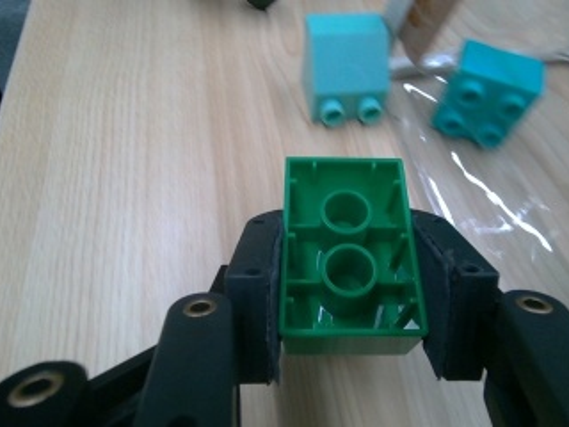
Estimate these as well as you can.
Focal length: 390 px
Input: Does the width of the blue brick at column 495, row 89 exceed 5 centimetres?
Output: no
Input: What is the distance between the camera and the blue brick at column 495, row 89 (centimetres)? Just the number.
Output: 14.1
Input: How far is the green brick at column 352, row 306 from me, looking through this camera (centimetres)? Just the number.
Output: 8.5
